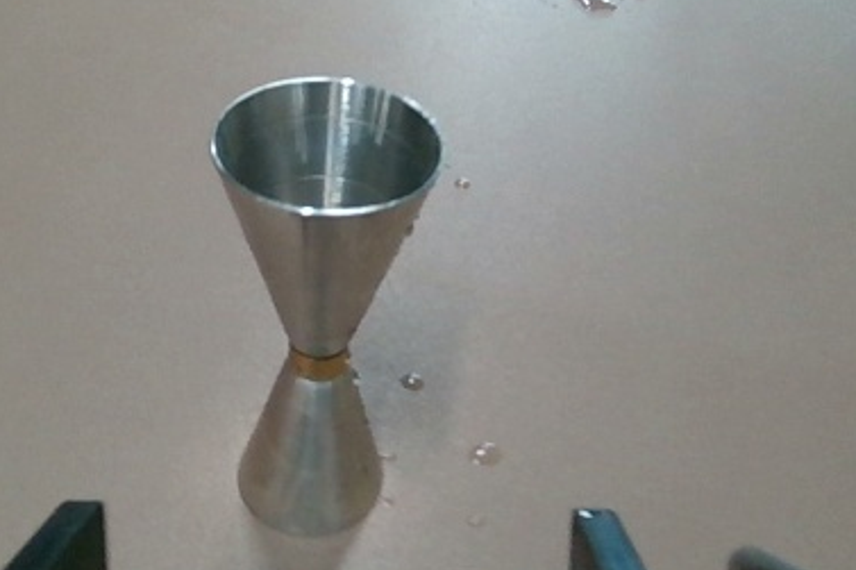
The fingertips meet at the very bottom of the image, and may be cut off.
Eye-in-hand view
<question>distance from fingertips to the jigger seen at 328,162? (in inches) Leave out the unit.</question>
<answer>3.4</answer>
